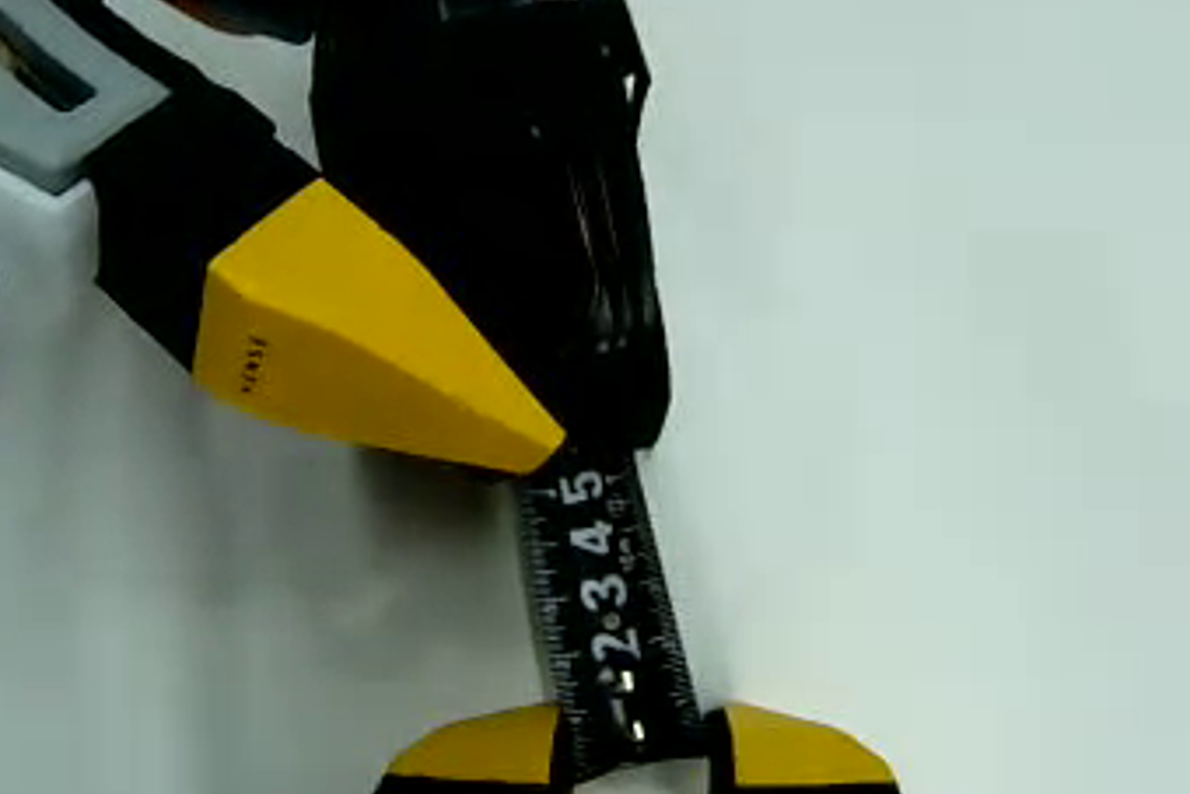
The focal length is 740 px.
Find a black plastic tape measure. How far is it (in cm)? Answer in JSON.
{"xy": [614, 655], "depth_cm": 11.0}
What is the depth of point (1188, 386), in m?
0.144
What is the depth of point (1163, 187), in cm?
16.8
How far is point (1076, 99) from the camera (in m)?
0.181
